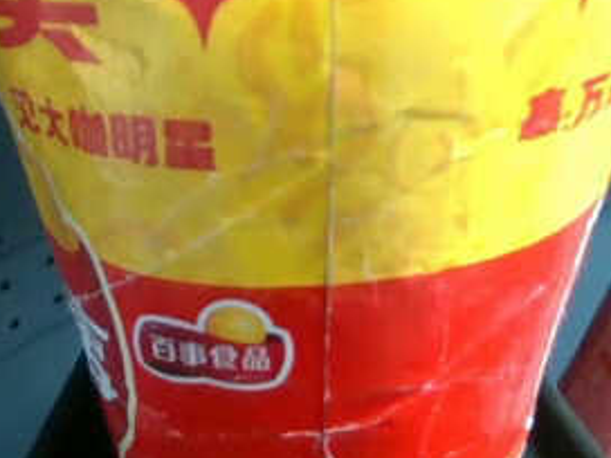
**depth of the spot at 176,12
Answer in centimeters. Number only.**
4

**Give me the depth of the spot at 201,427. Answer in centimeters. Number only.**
6

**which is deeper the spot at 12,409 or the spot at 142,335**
spot at 12,409

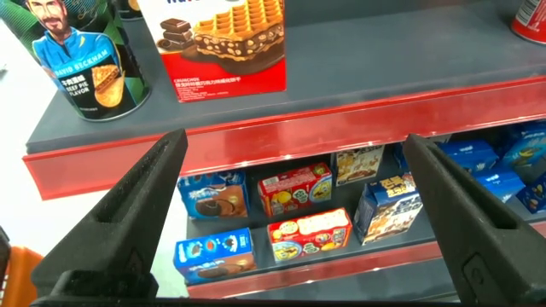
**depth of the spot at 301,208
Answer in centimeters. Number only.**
61

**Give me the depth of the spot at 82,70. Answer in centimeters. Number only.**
20

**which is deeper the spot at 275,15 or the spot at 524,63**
spot at 524,63

